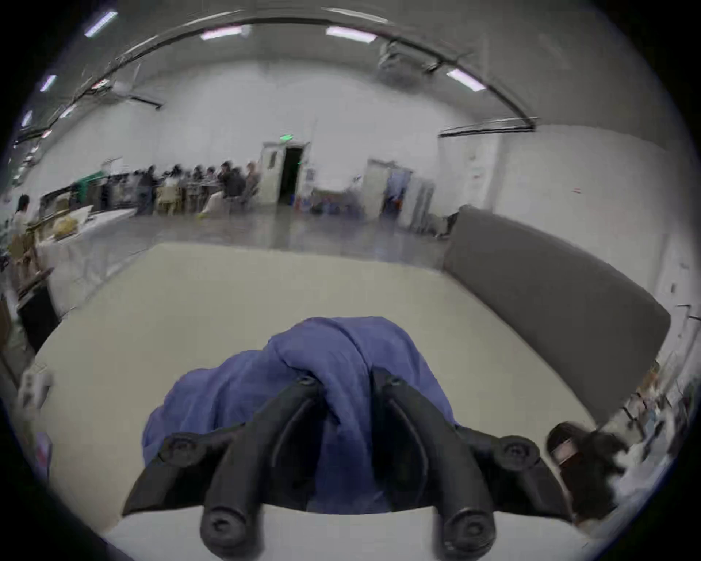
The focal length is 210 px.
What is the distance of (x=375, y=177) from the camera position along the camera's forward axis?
6.649 metres

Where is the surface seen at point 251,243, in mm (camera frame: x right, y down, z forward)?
(-1526, -584, 2910)

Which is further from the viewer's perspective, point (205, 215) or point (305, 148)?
point (305, 148)

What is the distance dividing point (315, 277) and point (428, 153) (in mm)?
8001

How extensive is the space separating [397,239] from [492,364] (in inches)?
195.50

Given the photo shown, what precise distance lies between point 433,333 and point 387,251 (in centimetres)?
330.7

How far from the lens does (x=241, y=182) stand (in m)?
4.105

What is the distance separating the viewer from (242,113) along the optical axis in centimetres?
461.5

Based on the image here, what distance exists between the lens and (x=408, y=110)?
5.642m

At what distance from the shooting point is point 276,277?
36.36 inches

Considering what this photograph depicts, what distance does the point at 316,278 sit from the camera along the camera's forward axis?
3.267 ft

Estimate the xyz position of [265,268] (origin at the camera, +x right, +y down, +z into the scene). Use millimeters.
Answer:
(-431, -65, 992)

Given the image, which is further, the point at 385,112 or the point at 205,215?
the point at 385,112

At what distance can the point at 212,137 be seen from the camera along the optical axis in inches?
185.05

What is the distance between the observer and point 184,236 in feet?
8.811

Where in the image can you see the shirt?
(340,364)

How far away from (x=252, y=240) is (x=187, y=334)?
2900mm
